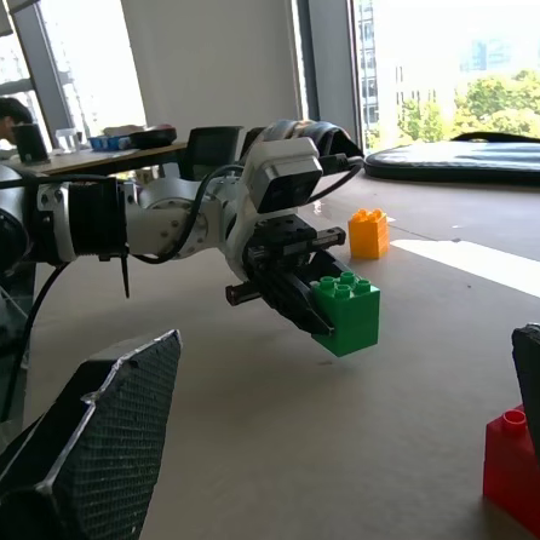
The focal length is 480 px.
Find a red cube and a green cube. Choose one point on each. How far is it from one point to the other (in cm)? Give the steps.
Red cube: at (507, 460), depth ≈ 17.9 cm
Green cube: at (349, 299), depth ≈ 29.0 cm
Offset in the image plane ≈ 7.7 cm
Depth offset = 29.0 - 17.9 = 11.1 cm
Total distance = √(offset in the image plane² + depth offset²) = √(7.7² + 11.1²) = 13.5 cm
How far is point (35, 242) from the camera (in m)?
0.347
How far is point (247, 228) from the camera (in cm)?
33.8
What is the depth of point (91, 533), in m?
0.063
